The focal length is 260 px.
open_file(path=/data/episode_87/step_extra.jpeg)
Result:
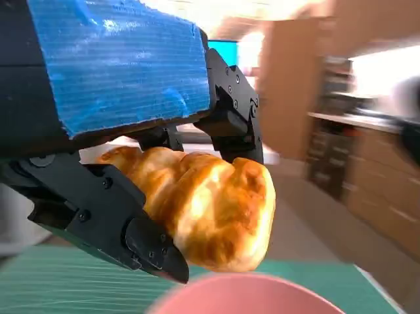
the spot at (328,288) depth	0.39 m
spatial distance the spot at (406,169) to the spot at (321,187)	1.09 m
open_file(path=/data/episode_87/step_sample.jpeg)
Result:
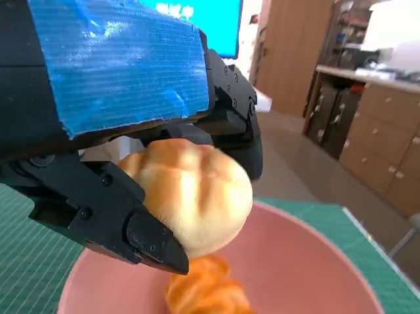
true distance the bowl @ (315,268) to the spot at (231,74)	0.18 m
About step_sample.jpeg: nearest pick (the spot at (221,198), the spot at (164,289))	the spot at (221,198)
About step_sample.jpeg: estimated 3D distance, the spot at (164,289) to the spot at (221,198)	0.16 m
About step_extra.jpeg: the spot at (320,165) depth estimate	2.85 m
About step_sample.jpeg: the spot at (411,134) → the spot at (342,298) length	1.95 m
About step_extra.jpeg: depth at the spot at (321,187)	2.79 m
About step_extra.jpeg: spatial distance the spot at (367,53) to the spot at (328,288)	2.60 m
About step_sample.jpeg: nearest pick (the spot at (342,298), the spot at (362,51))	the spot at (342,298)
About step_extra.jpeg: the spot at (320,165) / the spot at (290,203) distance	0.71 m
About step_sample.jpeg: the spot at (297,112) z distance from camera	3.59 m
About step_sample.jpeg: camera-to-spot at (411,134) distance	1.67 m
